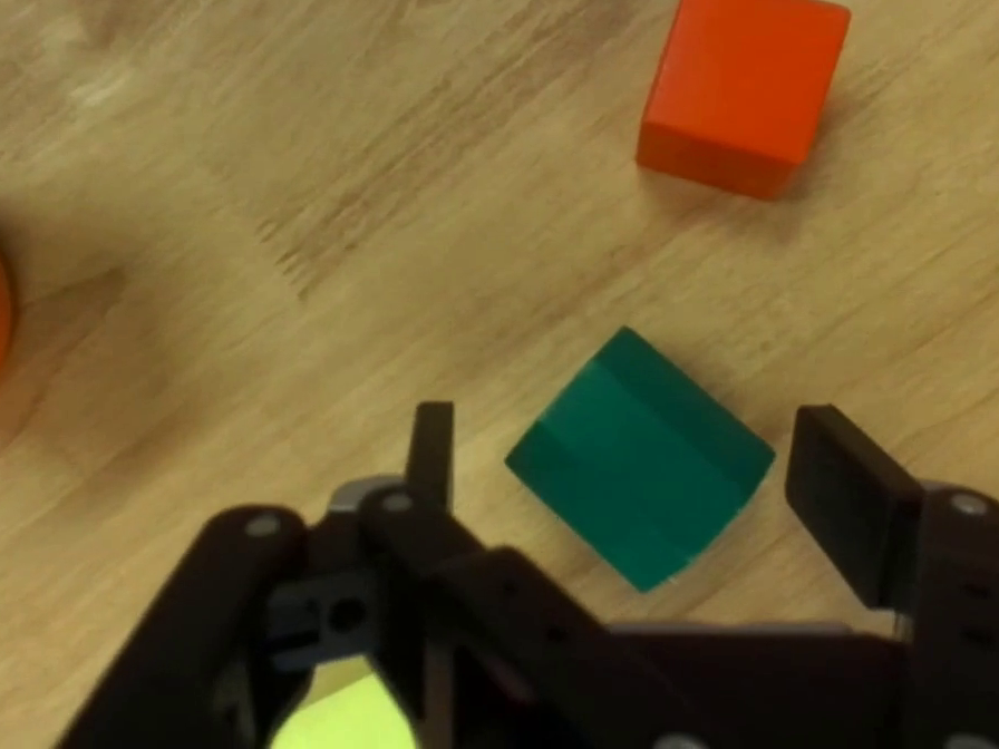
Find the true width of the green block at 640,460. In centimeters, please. 3.7 centimeters, roughly.
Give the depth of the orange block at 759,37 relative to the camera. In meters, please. The depth is 0.158 meters.
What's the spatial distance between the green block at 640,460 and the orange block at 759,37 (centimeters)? That's roughly 8.5 centimeters.
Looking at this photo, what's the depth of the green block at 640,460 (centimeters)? I'd estimate 14.7 centimeters.
